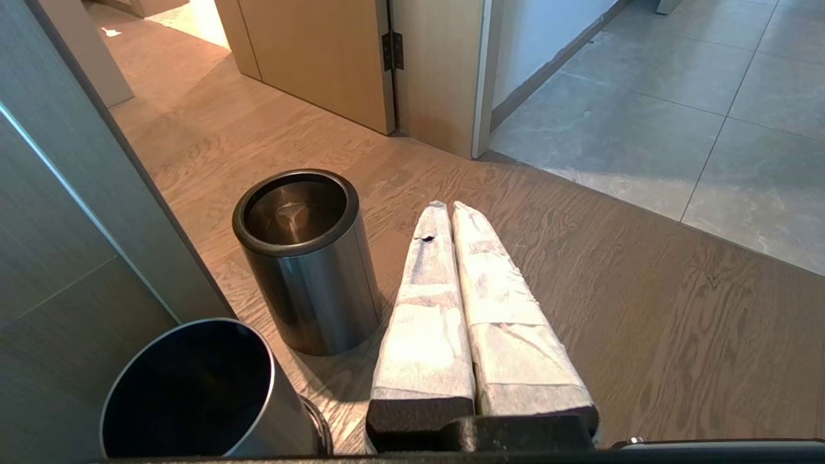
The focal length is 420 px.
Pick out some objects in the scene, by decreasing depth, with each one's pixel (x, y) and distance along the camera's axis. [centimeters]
wooden door: [327, 54], 130.8 cm
metal door hinge: [392, 42], 118.0 cm
dark metal trash can: [301, 234], 75.6 cm
dark metal trash can: [215, 386], 62.4 cm

